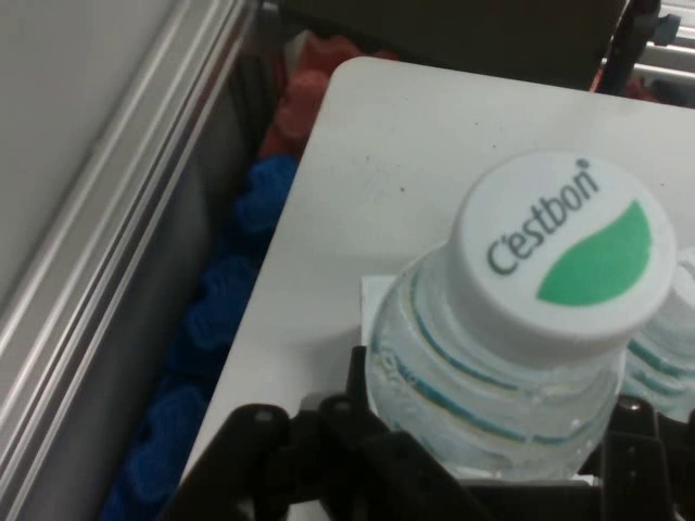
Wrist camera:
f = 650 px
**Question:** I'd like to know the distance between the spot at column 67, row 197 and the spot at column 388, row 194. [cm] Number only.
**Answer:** 27.2

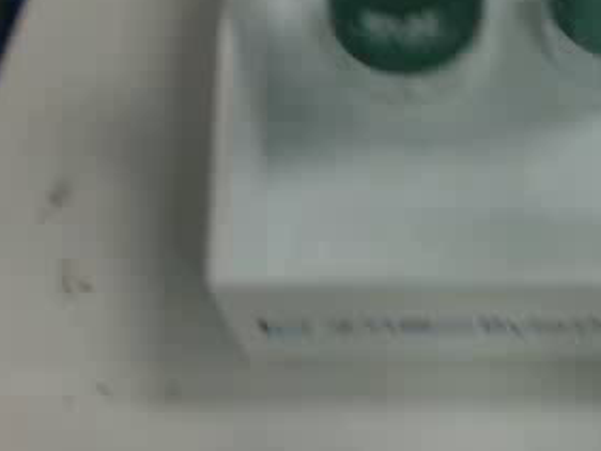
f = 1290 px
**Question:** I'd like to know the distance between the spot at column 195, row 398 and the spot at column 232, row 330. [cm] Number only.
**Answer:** 4.4

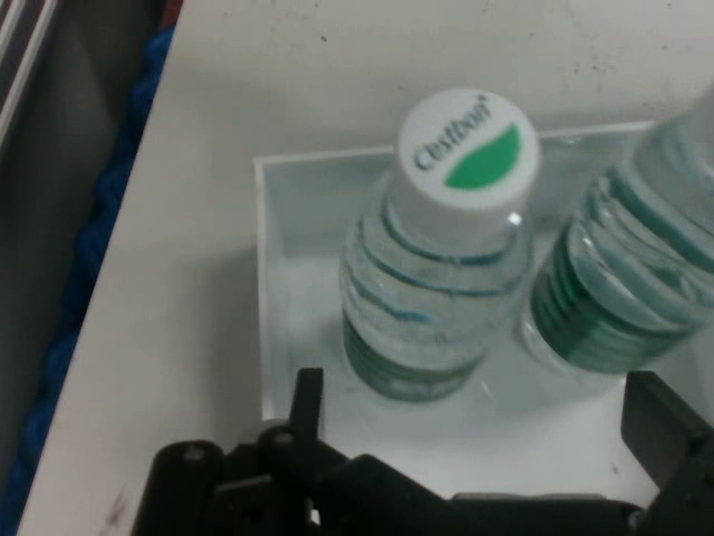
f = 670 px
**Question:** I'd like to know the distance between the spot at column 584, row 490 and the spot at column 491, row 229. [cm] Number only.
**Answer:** 17.1

